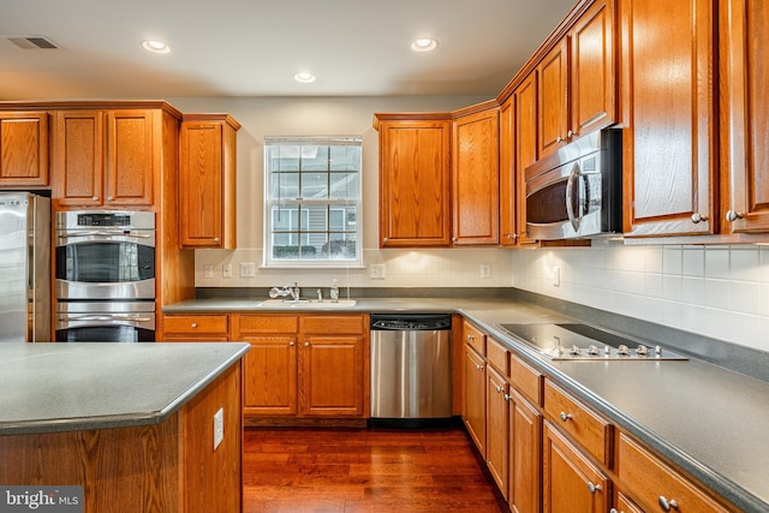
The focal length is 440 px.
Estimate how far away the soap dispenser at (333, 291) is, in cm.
361.3
